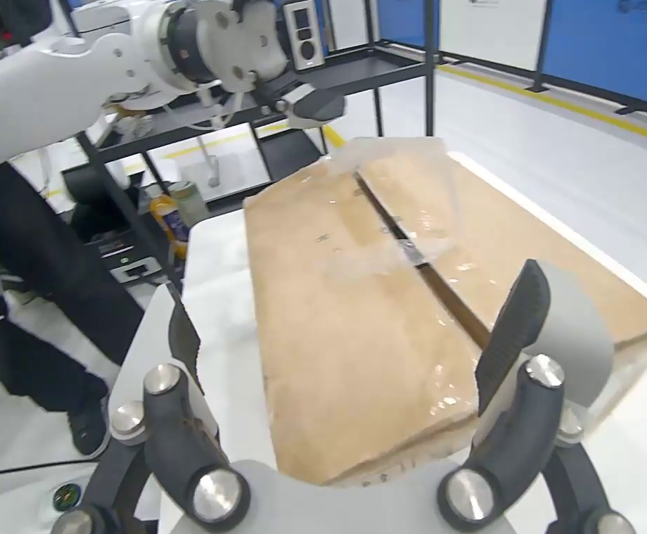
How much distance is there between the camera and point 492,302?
204 mm

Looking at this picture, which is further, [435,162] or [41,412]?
[41,412]

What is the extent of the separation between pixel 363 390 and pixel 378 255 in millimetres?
104

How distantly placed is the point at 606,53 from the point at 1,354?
3059mm

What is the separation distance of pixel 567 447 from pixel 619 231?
156.8 centimetres

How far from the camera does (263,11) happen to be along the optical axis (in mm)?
263

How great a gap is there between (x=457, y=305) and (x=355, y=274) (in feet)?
0.251

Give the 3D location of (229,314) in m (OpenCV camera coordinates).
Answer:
(-0.132, 0.070, 0.504)

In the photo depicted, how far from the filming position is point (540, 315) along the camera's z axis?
73mm

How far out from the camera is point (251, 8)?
0.834 ft

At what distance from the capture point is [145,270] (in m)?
1.460

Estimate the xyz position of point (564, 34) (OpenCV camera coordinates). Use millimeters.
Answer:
(1627, -1576, 1992)

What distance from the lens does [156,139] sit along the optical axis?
0.681 metres

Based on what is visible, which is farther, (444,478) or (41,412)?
(41,412)

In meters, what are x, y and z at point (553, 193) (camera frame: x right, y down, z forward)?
(1.032, -0.316, 1.404)

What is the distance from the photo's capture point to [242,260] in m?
0.585

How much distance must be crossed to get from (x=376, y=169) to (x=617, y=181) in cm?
169.5

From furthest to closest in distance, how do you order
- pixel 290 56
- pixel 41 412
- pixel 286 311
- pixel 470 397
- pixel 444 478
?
1. pixel 41 412
2. pixel 290 56
3. pixel 286 311
4. pixel 470 397
5. pixel 444 478

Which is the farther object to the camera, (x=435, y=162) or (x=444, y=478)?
(x=435, y=162)

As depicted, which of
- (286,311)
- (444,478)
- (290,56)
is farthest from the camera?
(290,56)

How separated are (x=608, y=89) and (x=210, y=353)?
2.724 metres

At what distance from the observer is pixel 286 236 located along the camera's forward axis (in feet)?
1.023

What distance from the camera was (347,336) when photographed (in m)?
0.219
